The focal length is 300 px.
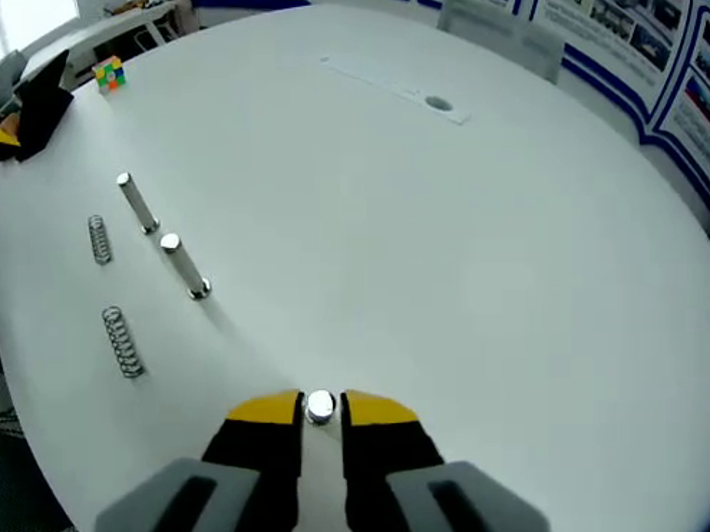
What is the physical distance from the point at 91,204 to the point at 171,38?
7.657ft

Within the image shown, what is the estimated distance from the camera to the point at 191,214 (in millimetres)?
223

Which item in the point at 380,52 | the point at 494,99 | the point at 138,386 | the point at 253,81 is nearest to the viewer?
the point at 138,386

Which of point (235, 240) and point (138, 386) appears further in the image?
point (235, 240)

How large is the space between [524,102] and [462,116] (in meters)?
0.230

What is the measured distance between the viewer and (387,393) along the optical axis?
0.172m

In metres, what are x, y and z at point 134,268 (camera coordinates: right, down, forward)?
(-0.169, 0.004, 0.189)

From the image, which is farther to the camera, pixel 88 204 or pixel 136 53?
pixel 136 53

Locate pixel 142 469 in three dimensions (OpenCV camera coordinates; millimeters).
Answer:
(-124, 129, 119)

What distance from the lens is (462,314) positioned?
0.206 meters

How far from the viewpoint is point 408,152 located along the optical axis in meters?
0.297

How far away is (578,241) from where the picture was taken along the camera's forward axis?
0.268 meters

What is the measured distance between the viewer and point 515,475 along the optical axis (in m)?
0.146

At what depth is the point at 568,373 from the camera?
0.616 ft

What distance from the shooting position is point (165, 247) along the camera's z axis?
0.458ft

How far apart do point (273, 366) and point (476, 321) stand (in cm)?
14.2

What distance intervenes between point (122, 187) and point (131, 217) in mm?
63

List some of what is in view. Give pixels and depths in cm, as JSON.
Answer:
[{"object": "colour cube", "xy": [111, 73], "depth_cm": 33.2}]
